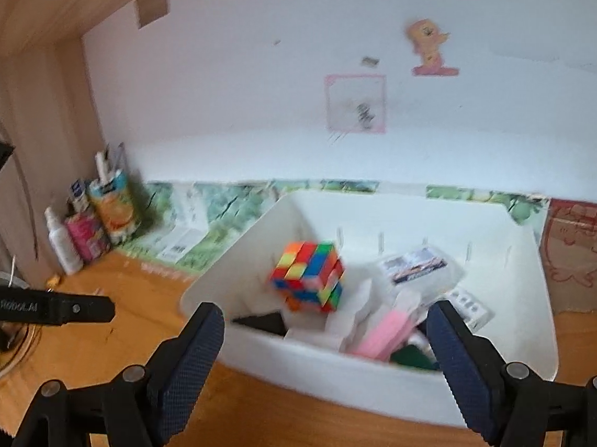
Operator: What's the grasp width for the colourful cube at (308, 271)? Round it.
Robot: About 7 centimeters
Operator: From the colourful cube at (308, 271), how far is the white bin at (497, 252)? Round it.
Robot: About 24 centimeters
Operator: what depth is the white bin at (497, 252) at
Round it.
Robot: About 37 centimeters
Operator: How far does the camera sit from the colourful cube at (308, 271)? Round it.
Robot: About 31 centimeters
